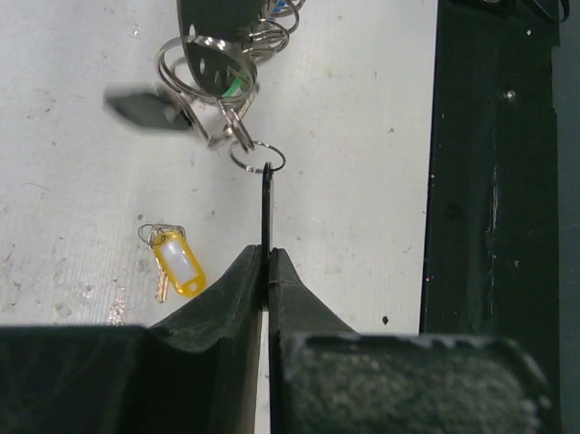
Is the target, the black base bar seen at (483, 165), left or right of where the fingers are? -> Right.
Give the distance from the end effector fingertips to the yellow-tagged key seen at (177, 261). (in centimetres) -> About 15.3 centimetres.
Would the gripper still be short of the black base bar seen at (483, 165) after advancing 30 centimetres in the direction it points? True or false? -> False.
